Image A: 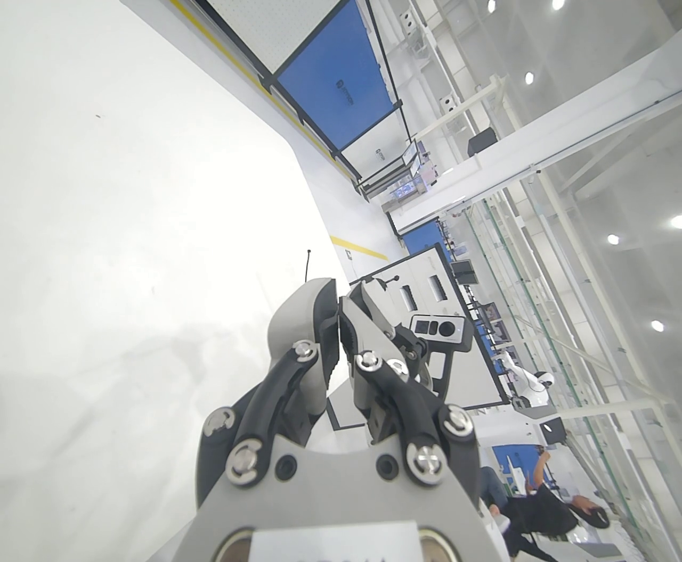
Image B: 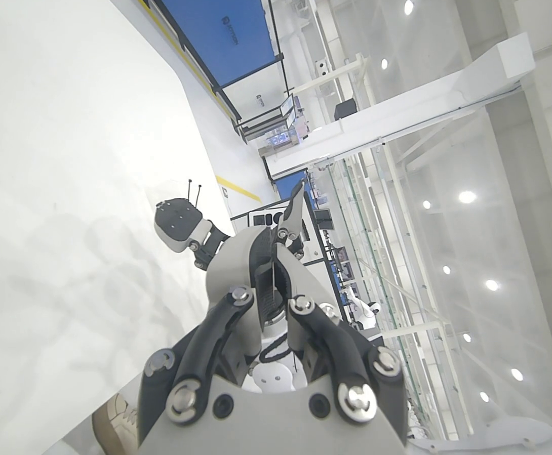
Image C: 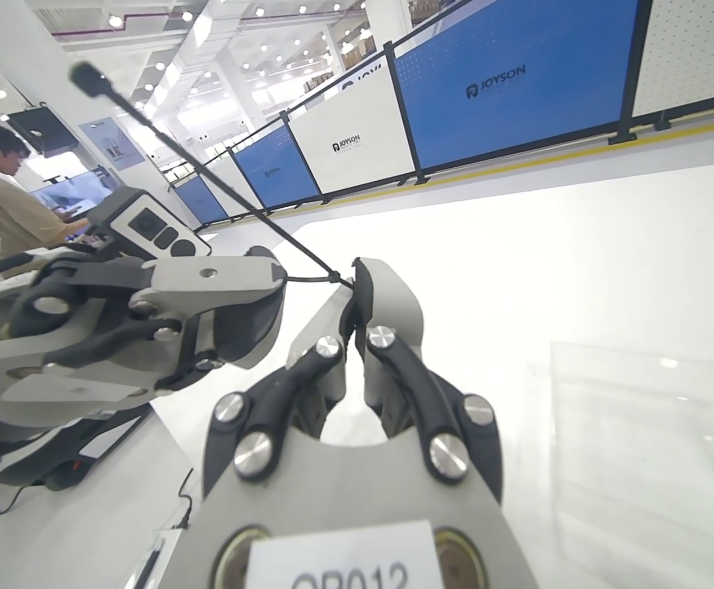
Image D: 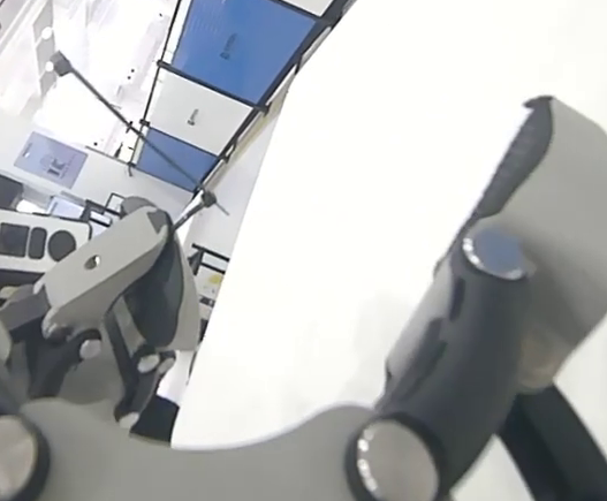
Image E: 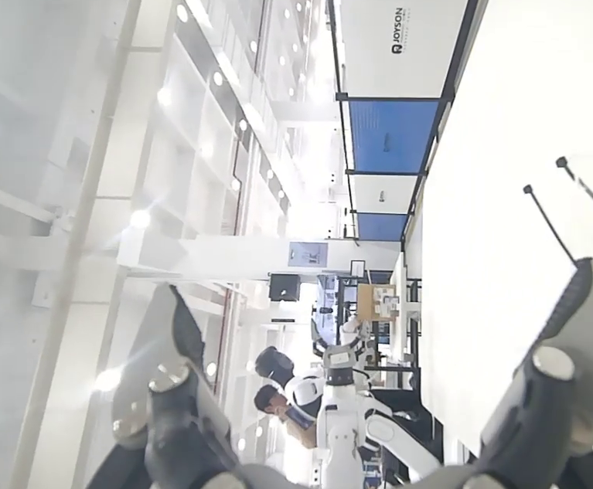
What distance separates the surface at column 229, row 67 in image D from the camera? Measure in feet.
Maybe 12 feet.
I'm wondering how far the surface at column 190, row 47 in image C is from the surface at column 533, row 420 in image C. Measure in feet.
Best guess: 23 feet.
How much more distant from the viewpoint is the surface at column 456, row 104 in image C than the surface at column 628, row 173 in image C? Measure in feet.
The surface at column 456, row 104 in image C is 2 feet farther back.
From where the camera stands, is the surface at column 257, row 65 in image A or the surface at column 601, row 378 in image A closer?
The surface at column 257, row 65 in image A is nearer the lens.
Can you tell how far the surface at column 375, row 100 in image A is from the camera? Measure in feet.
It's roughly 8 feet from the lens.
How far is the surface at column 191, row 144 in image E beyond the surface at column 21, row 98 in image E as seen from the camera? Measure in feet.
6 feet farther.
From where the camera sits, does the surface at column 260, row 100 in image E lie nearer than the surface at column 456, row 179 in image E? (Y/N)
N.
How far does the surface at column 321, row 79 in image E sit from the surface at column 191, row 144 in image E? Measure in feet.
Somewhere around 10 feet.
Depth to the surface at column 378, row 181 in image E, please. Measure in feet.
13 feet or so.
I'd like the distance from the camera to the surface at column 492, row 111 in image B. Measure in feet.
The camera is 9 feet from the surface at column 492, row 111 in image B.
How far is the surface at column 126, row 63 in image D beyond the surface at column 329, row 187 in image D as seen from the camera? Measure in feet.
21 feet.
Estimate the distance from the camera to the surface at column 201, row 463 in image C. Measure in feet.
Around 1 foot.
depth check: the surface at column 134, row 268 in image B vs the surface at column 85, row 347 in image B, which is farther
Probably the surface at column 134, row 268 in image B.
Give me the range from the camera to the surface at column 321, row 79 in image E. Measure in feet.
Looks like 27 feet.
